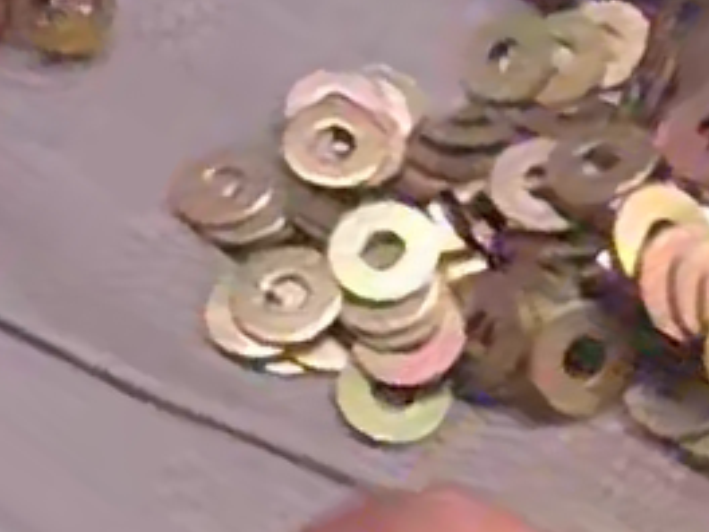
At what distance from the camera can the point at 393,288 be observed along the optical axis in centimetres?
29.0

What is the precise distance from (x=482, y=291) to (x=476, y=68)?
0.206 ft

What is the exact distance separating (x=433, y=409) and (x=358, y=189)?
0.158ft

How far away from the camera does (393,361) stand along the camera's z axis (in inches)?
11.21

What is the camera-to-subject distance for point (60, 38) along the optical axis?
1.073ft

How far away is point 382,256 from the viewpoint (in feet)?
0.965

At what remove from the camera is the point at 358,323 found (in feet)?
0.947

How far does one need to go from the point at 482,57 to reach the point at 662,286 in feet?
0.270

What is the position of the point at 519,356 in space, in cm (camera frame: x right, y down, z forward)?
(3.1, 1.7, 28.2)

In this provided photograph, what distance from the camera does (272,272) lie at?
296 millimetres

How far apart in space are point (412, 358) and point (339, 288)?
0.019 meters

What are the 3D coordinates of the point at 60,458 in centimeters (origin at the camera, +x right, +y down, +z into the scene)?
(-6.5, 4.2, 34.0)

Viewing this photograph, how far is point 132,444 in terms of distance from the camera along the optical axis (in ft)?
1.129

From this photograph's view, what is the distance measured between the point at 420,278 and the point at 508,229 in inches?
0.77

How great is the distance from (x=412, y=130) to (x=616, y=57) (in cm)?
4.6

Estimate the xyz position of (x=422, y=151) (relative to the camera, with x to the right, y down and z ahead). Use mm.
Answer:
(14, -23, 311)

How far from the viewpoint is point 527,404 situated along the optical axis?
11.06 inches

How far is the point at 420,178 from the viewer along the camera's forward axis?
307mm
